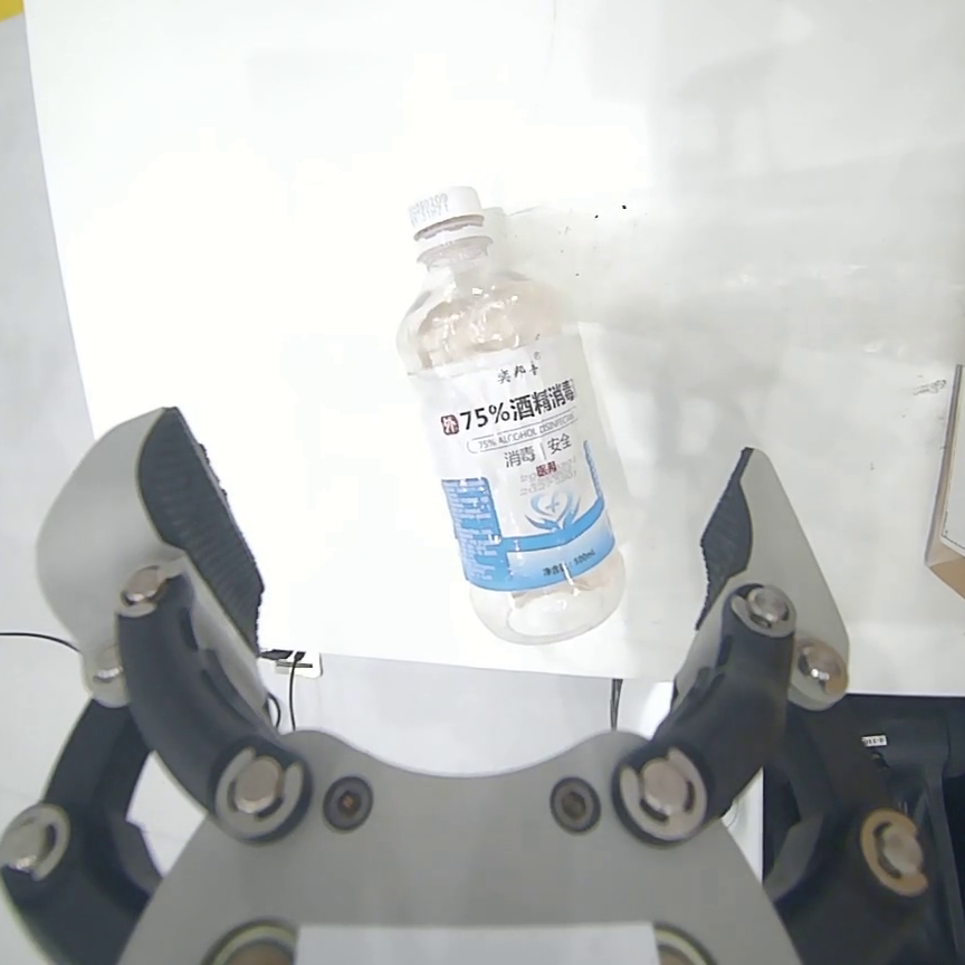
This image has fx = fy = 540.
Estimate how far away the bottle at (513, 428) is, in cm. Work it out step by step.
Actual size: about 17.4 cm
Edges: (445, 190), (573, 635)
Size in pixels = sqrt((573 - 445)^2 + (635 - 190)^2) = 463 px
Distance from the camera = focal length * actual size / size in pixels = 540 * 17.4 / 463 = 20.3 cm
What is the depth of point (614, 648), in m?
0.270
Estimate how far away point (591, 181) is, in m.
0.226
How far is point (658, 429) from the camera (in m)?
0.243
